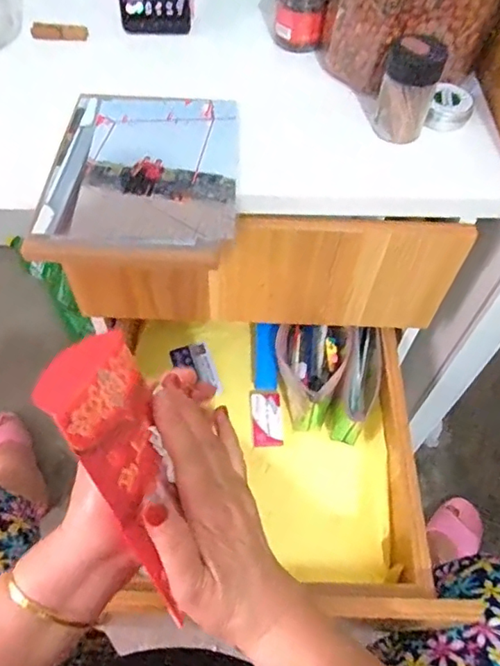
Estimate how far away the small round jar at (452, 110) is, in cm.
52.2
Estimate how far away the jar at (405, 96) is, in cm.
49.8
